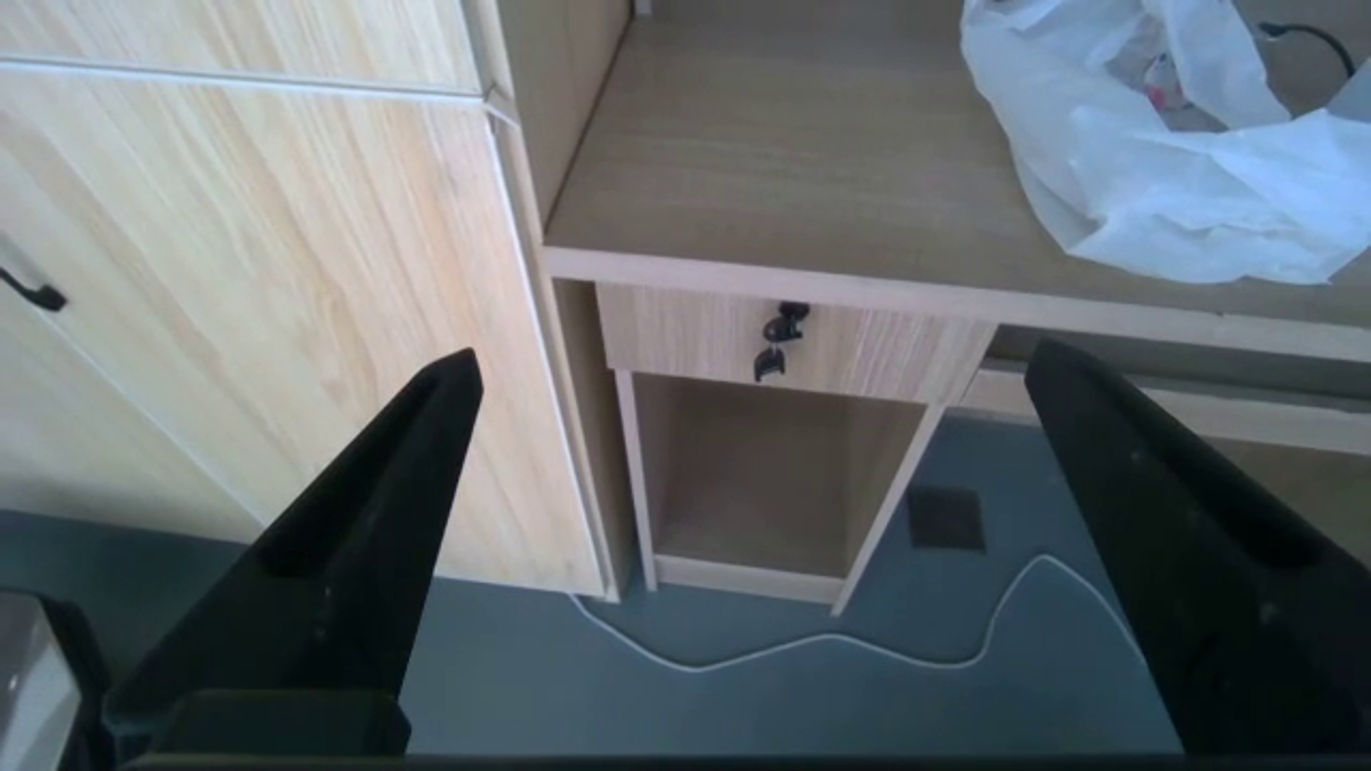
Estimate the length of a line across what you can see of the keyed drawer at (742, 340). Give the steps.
Actual size ≈ 27.5 cm
Opposite edges: (603, 326), (978, 364)
Apparent size = √((978 − 603)² + (364 − 326)²) = 377 px
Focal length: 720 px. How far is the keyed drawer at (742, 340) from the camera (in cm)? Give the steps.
Distance from the camera = focal length × actual size / apparent size = 720 × 27.5 / 377 = 52.5 cm
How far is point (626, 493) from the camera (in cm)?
86.5
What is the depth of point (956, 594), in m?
1.010
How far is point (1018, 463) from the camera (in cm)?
114.1
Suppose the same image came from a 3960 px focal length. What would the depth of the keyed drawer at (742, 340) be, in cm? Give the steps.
Distance from the camera = focal length × actual size / apparent size = 3960 × 27.5 / 377 = 288.9 cm
